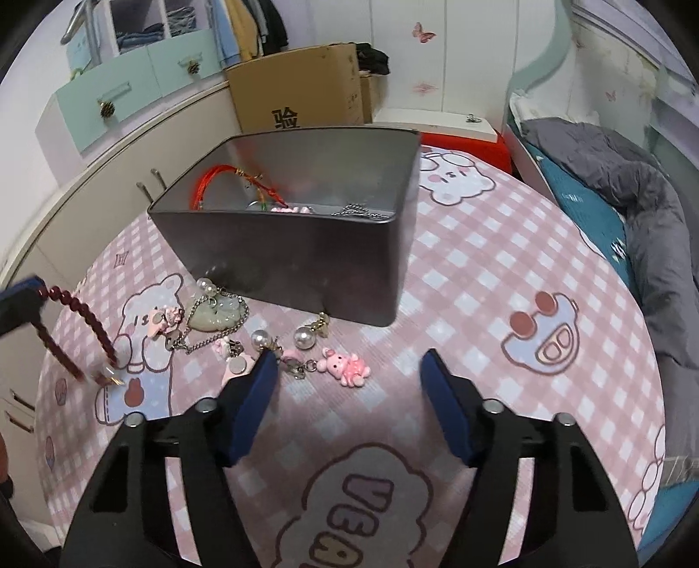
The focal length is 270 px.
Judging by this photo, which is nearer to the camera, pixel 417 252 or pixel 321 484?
pixel 321 484

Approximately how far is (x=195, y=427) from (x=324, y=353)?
0.249 feet

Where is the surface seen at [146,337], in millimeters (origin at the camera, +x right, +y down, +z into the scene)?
(-140, 36, 146)

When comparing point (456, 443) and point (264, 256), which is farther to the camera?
point (264, 256)

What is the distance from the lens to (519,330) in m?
0.124

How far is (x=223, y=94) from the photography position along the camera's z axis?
2.508 feet

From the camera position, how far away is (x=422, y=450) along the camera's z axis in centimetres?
9.7

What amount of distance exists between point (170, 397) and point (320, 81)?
37.29 inches

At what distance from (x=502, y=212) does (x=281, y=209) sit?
0.564 ft

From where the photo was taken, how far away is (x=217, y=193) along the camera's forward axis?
174 millimetres

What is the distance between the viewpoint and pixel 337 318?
14.3 centimetres

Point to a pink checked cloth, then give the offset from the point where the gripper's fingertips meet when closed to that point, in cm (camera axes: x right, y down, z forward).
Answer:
(481, 280), offset (7.8, -3.9, 1.8)

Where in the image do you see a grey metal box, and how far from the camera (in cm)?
(288, 245), 10.7 cm

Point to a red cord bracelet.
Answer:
(219,179)

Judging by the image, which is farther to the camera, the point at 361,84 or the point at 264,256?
the point at 361,84

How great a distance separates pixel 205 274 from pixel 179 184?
6.2 cm

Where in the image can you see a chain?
[207, 341]

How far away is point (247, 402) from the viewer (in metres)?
0.080

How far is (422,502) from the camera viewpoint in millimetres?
82

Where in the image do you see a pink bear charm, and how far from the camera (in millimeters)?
(345, 365), 123 millimeters

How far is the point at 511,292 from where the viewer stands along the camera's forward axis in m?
0.139

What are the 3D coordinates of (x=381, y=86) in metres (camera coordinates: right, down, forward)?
(0.184, -1.121, 1.217)
